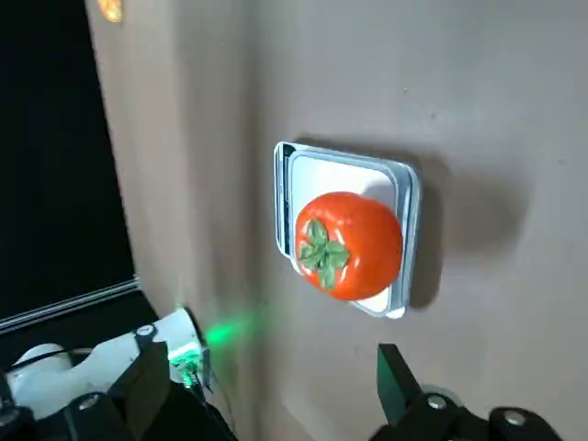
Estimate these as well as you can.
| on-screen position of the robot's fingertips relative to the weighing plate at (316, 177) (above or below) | below |
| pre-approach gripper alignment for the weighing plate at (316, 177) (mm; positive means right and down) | (28, -75) |
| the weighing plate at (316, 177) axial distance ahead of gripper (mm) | 201 |
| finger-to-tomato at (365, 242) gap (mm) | 109 |
